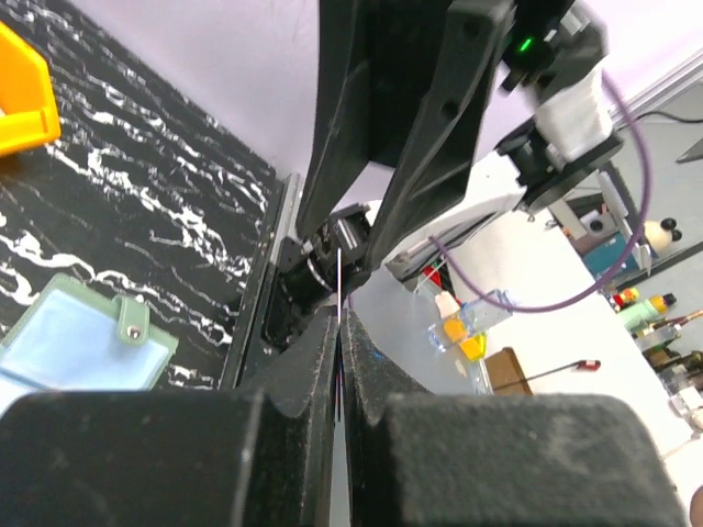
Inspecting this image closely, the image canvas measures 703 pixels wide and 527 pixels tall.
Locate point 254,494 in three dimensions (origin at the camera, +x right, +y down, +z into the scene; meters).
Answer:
(-0.006, 0.016, 0.031)

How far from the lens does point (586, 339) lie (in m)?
2.32

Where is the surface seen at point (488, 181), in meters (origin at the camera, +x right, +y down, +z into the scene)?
(0.171, -0.101, 0.507)

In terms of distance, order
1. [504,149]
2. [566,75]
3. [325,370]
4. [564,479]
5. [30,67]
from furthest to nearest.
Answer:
[504,149] > [30,67] > [566,75] > [325,370] > [564,479]

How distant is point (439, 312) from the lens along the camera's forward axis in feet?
3.05

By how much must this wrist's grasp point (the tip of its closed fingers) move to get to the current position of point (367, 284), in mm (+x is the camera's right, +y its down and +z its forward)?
(44, 13, 605)

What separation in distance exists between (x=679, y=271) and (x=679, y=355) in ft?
1.82

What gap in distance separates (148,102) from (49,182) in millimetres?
233

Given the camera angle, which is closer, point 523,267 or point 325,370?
point 325,370

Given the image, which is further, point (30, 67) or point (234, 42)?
point (234, 42)

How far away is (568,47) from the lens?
0.913ft

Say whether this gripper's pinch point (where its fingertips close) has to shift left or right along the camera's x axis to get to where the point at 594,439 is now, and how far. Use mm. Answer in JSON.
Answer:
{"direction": "right", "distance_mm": 20}

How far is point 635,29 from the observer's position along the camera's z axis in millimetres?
602

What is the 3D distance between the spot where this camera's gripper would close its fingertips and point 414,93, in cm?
13.6

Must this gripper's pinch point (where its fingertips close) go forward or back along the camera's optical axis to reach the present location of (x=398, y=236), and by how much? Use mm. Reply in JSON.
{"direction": "forward", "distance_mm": 69}

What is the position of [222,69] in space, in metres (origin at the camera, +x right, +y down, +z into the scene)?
(-0.186, -0.304, 0.658)

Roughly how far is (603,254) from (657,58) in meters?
2.43

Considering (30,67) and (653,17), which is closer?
(30,67)

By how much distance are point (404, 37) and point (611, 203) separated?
61.6 cm

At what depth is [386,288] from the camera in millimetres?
798

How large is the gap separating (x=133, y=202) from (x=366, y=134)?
32.1cm

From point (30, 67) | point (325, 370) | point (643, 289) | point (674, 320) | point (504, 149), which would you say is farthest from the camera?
point (643, 289)

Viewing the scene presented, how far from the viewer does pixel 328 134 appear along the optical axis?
214mm

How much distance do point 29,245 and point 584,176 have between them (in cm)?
57.7

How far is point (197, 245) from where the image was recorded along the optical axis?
19.59 inches

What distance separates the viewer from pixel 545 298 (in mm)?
2631

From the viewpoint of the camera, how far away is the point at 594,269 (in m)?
2.70
